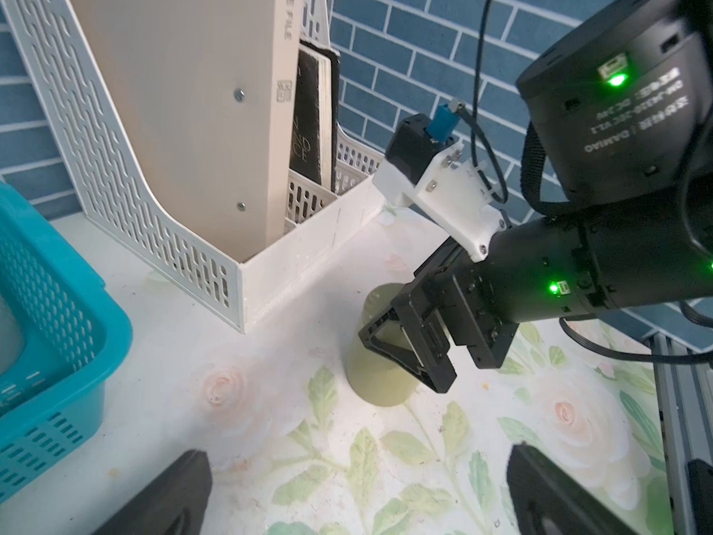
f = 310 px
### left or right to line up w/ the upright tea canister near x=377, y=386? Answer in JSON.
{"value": "right"}

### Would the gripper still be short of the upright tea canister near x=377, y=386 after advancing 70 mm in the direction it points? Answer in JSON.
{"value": true}

